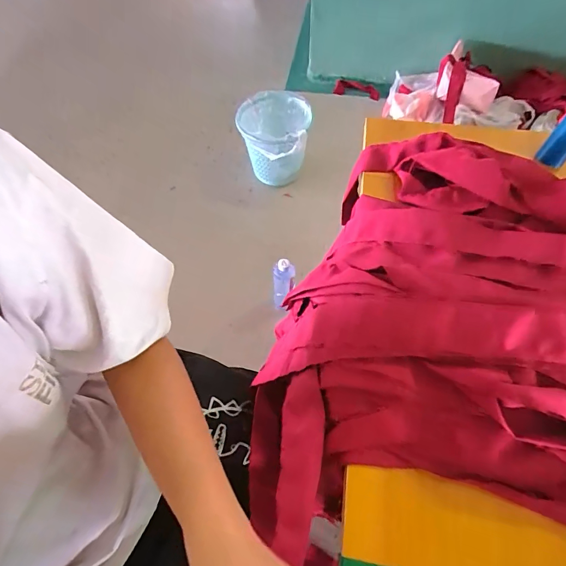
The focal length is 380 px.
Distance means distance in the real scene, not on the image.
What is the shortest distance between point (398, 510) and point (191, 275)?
1094 millimetres

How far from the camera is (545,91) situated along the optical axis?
146.6 cm

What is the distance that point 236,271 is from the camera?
1321 mm

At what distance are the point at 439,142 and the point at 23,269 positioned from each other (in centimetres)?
46.9

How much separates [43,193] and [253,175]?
1.316 meters

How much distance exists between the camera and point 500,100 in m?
1.477

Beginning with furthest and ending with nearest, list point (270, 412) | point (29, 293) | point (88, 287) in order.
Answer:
point (270, 412), point (88, 287), point (29, 293)

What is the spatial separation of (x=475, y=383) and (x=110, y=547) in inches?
16.86

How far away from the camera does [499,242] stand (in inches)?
15.41

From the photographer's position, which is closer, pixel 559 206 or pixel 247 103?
pixel 559 206

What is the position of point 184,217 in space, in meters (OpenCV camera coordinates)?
(-0.374, -0.249, 1.425)

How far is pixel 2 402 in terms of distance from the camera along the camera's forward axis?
0.876ft

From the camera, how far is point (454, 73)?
146.3 centimetres

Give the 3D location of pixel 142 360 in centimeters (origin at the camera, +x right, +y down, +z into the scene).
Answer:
(-12.7, 7.0, 34.0)

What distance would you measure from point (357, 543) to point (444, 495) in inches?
3.25

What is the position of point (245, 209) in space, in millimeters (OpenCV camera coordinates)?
(-146, -285, 1450)

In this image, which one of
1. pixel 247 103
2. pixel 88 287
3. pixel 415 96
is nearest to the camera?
pixel 88 287

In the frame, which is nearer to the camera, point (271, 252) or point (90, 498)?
point (90, 498)

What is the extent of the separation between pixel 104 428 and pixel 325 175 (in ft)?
4.088

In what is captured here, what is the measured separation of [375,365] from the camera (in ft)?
1.126

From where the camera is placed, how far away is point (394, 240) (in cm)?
41.8

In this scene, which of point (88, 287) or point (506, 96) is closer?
point (88, 287)

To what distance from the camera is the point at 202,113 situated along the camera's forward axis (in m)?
1.605
